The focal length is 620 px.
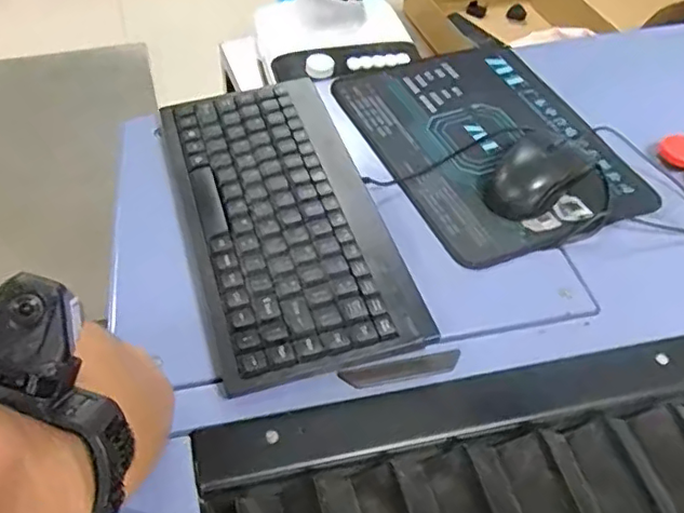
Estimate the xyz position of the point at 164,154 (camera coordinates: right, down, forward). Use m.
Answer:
(-0.158, -0.091, 0.536)

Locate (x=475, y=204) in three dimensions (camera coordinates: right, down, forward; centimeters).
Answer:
(11.1, -4.4, 53.5)

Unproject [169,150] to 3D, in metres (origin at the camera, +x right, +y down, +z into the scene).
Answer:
(-0.153, -0.094, 0.533)

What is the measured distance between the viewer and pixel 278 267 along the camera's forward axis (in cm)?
44.8

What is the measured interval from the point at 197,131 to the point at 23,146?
66.6cm

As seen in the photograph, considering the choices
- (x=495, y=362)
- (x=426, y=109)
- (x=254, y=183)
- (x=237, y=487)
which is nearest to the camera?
(x=237, y=487)

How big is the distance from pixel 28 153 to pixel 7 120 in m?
0.090

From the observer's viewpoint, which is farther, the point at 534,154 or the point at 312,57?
the point at 312,57

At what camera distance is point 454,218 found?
0.521 metres

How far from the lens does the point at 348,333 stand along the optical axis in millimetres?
416

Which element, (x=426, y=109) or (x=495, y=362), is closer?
(x=495, y=362)

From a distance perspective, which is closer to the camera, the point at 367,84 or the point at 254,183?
the point at 254,183

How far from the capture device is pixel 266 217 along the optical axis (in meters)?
0.477

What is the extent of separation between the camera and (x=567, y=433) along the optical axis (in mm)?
426

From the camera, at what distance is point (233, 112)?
1.812 ft

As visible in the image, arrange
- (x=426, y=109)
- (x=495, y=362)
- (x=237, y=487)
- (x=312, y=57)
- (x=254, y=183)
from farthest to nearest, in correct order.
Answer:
(x=312, y=57), (x=426, y=109), (x=254, y=183), (x=495, y=362), (x=237, y=487)

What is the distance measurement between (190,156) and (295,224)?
0.118 meters

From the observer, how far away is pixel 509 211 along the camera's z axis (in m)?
0.526

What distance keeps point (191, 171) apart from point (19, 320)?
34.0 cm

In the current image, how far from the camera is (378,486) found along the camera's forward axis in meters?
0.391

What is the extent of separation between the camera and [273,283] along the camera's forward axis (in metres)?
0.440

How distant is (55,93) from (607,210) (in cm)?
89.8

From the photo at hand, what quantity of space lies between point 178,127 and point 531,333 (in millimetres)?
337
